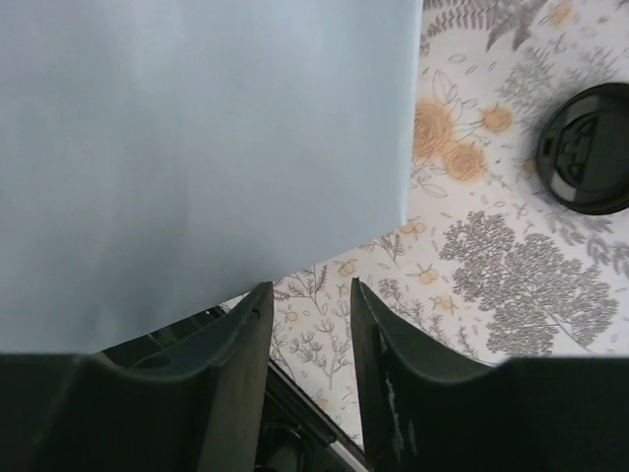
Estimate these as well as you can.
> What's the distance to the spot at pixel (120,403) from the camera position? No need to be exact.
Roughly 39 mm
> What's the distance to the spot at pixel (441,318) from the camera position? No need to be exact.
Roughly 335 mm
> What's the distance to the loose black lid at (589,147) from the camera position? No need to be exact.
Roughly 285 mm
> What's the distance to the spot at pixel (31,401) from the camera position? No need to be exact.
Roughly 31 mm
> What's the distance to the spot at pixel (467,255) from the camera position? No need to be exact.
Roughly 321 mm
